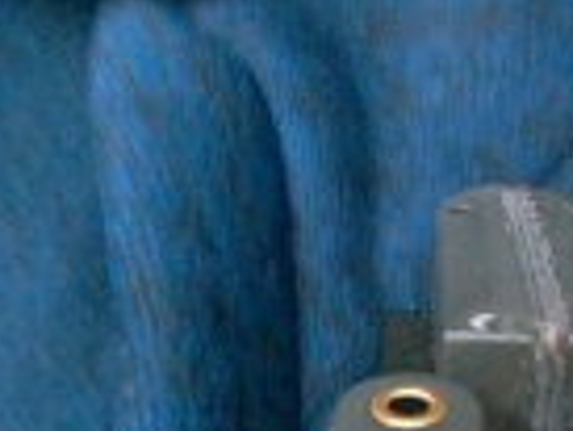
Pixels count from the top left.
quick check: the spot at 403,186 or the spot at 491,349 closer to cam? It's the spot at 491,349.
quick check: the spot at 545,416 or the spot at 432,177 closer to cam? It's the spot at 545,416.
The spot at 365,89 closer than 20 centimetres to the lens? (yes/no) yes
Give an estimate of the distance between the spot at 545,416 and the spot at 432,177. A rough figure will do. My estimate is 5 centimetres.
